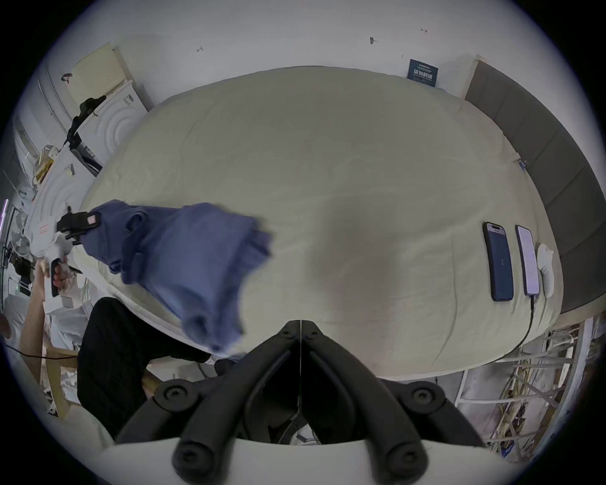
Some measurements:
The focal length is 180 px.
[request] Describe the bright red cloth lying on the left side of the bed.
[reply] The cloth on the left side of the bed is blue, not red, and it looks crumpled.
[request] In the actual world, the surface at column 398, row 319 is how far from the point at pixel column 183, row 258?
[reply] 32.3 cm
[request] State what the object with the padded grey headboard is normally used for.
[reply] It is a bed, normally used for sleeping or resting.
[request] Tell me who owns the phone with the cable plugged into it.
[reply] Can't tell from the photo.
